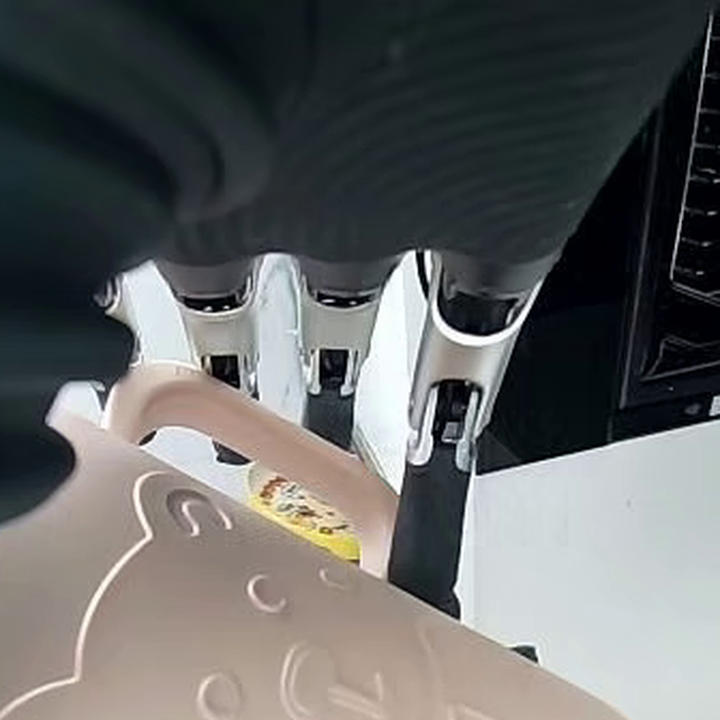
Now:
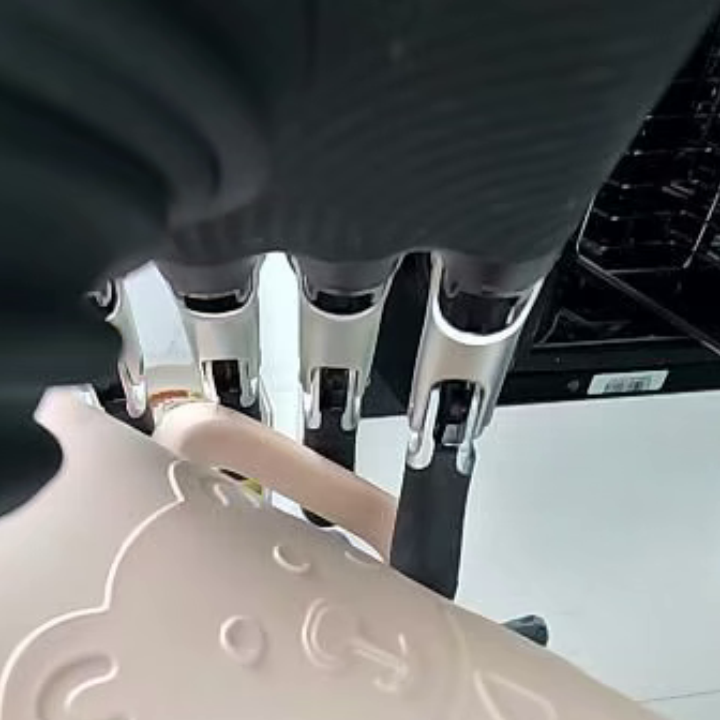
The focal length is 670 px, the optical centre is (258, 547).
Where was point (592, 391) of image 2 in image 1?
[715, 411]
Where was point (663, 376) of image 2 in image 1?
out of view
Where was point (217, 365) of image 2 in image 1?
on the gripper
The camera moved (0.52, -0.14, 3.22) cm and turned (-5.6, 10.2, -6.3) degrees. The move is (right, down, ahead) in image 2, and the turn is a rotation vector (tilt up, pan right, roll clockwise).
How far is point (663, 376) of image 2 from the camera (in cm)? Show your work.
Same point in image 1: out of view, so can't triangulate
Depth ≈ 51.5 cm
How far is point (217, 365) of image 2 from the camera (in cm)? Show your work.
Same point in image 1: it moves with the camera, so can't triangulate
Depth ≈ 15.9 cm
